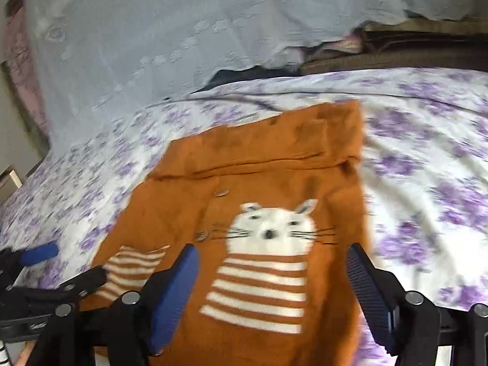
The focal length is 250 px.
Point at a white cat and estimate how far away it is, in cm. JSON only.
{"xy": [259, 231], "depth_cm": 21.2}
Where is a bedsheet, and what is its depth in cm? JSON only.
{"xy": [482, 171], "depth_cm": 19.7}
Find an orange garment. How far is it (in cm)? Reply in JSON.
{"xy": [266, 197], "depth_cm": 25.7}
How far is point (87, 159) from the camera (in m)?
0.593
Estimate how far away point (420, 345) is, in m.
0.050
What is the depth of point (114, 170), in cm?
43.6
